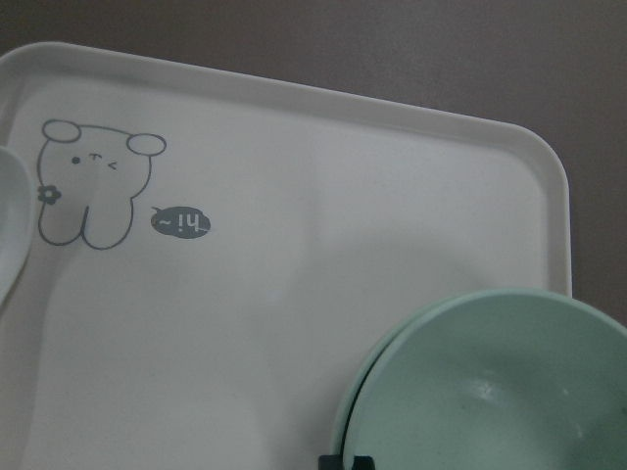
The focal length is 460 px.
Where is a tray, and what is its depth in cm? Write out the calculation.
Position in the image: (242, 227)
Opposite edges: (29, 256), (569, 256)
Apparent size = 569 - 29 = 540 px
Real size: about 27.3 cm
Depth = focal length * real size / apparent size = 460 * 27.3 / 540 = 23.3 cm
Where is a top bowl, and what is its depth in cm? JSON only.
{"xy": [500, 379], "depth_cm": 20.5}
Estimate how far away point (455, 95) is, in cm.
27.0
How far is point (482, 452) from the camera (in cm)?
20.4
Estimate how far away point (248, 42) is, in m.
0.256
